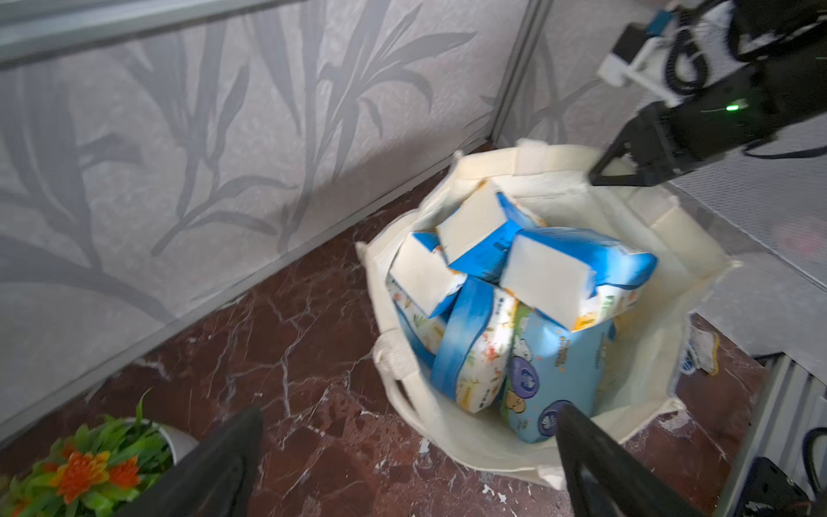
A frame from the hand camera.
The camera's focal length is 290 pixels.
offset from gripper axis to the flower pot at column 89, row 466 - 25.6 centimeters to the left, 15.4 centimeters down
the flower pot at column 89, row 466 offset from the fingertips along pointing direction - 7.2 centimeters
